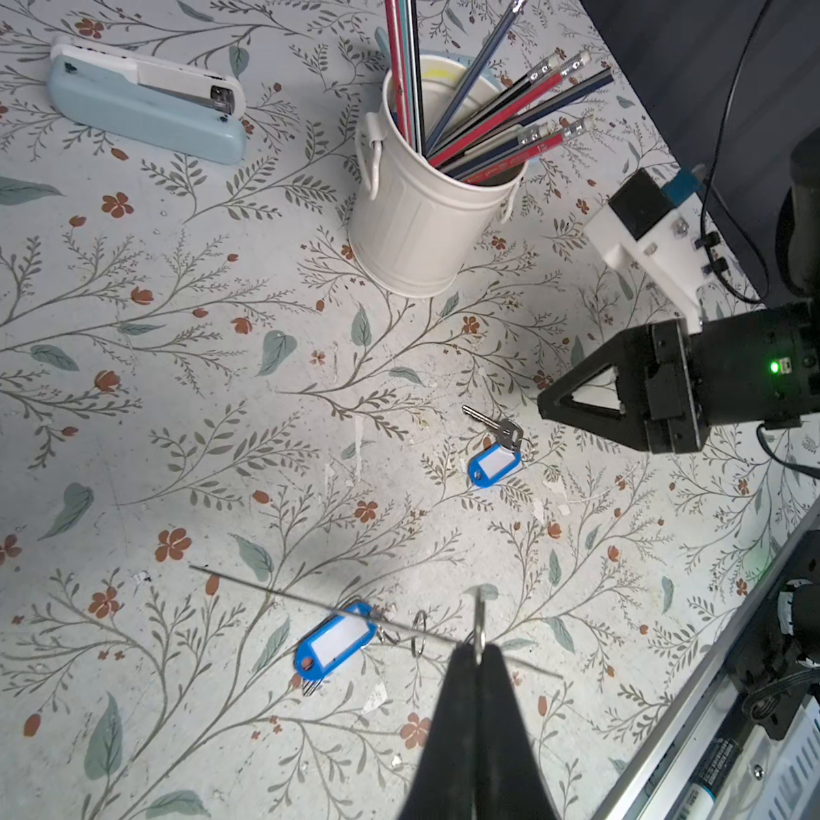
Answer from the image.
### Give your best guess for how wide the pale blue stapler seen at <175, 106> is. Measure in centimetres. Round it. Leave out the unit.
5

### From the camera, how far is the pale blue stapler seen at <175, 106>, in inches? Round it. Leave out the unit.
12

